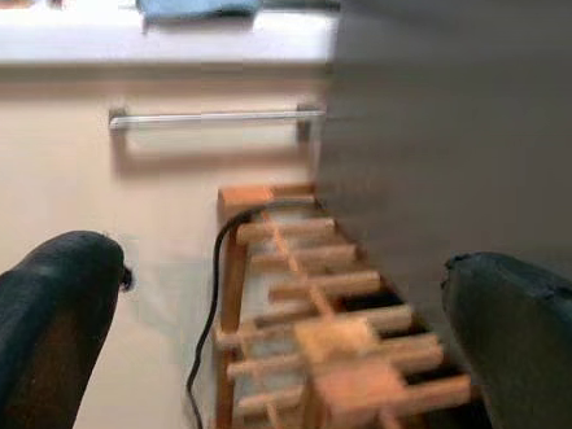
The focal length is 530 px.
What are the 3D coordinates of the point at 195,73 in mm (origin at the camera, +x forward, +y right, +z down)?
(448, -78, -122)

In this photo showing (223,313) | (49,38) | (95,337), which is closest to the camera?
(95,337)

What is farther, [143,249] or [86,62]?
[143,249]

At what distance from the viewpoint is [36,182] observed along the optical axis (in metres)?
0.46

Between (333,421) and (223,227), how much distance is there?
0.25 meters

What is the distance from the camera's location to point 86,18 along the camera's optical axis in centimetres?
40.2

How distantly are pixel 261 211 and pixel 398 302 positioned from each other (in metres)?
0.16

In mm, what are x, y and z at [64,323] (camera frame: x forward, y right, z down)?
(71, -31, 15)

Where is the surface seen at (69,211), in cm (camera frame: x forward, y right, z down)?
(48.1, -20.4, -0.2)

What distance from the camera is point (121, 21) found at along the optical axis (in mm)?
411

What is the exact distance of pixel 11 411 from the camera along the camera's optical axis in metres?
0.06

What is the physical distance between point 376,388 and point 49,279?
29.5cm

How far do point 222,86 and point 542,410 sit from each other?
0.42 metres

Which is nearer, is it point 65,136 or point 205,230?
point 65,136

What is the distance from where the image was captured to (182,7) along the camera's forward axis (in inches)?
16.89

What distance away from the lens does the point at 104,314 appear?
0.300 feet

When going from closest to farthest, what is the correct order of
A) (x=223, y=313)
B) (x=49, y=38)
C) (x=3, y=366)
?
(x=3, y=366) → (x=49, y=38) → (x=223, y=313)

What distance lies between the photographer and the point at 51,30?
15.40 inches

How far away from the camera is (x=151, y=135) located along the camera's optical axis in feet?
1.53

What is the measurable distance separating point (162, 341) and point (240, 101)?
0.29 metres

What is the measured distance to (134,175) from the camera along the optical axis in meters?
0.48

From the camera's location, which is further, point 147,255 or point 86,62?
point 147,255
